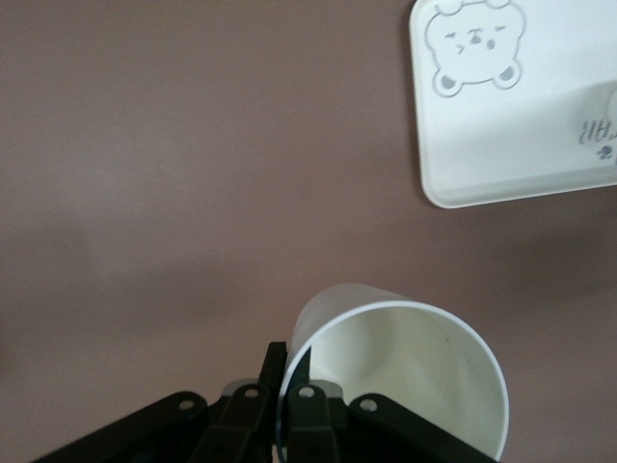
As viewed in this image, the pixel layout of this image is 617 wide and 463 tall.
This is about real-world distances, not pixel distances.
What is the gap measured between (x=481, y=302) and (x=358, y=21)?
34.1 cm

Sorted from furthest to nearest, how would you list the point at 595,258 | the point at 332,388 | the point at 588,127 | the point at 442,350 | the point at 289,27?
the point at 595,258 > the point at 588,127 > the point at 289,27 > the point at 442,350 > the point at 332,388

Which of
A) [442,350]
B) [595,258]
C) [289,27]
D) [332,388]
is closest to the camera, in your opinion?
[332,388]

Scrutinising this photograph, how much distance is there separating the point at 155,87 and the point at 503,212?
401 mm

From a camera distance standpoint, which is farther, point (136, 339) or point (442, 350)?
point (136, 339)

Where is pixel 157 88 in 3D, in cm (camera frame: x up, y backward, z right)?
(15.2, -38.4, -15.9)

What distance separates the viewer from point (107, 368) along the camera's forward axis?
0.451 m

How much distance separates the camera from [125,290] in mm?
430

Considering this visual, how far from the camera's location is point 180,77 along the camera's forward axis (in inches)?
15.05

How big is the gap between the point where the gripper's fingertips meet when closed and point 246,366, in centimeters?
31.3

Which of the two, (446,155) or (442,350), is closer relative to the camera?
(442,350)

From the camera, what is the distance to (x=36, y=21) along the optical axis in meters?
0.368

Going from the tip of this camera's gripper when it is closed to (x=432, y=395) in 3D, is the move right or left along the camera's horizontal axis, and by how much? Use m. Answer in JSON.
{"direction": "right", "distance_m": 0.068}

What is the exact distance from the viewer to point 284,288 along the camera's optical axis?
1.424 ft

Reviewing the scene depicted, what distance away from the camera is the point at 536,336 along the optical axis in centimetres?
45.4

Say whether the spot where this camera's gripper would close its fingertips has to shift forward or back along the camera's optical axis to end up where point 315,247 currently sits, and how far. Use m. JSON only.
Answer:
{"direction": "forward", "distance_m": 0.260}

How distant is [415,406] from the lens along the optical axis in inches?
7.31

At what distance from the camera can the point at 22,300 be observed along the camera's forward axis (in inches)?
16.94

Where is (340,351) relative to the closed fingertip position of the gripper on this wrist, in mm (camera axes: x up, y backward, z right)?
(0, -37, 26)

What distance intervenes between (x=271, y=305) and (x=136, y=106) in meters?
0.260

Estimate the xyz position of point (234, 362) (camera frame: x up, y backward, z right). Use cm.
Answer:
(-15.4, -45.3, -9.3)

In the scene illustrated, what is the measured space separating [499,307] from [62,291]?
51.5cm

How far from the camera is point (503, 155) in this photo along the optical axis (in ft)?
1.328

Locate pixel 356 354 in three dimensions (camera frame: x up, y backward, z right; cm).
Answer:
(-6.4, -20.2, 2.4)

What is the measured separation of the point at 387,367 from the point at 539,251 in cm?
32.5

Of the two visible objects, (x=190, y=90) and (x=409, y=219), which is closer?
(x=190, y=90)

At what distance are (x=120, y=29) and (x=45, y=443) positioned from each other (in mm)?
503
